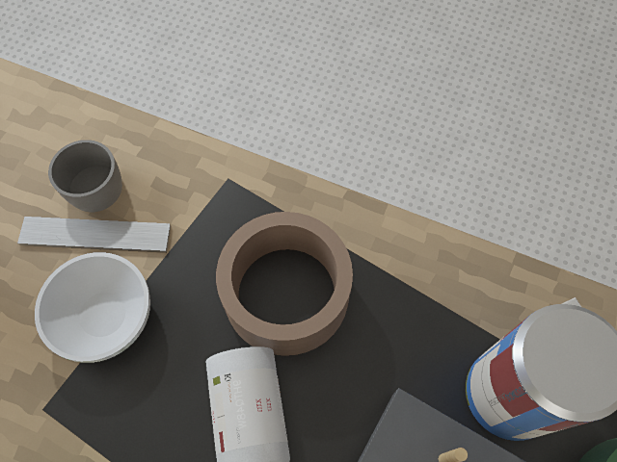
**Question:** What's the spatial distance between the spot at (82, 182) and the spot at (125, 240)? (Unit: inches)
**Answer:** 2.8

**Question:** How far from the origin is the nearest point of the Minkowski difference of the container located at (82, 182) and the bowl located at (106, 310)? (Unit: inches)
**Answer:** 1.8

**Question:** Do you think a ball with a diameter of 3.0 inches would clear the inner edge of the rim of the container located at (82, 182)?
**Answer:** no

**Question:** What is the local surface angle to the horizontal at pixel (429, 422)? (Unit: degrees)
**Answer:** 0

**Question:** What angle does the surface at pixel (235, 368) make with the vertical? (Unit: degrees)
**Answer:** 85

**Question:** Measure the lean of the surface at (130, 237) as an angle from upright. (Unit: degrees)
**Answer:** 90

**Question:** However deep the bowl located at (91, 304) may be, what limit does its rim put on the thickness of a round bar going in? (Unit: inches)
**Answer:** 3.0

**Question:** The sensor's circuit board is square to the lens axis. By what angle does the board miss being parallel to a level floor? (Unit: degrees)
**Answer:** 24

